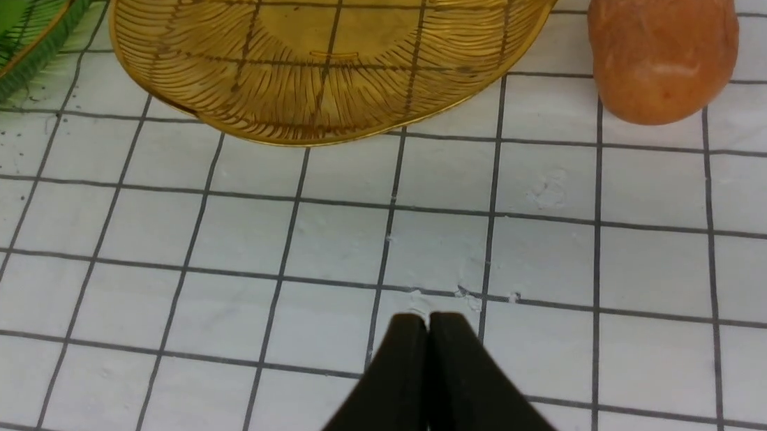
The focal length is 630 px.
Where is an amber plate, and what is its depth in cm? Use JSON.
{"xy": [310, 37], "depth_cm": 35.7}
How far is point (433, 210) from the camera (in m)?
0.307
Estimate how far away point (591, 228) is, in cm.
29.4
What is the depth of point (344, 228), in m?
0.309
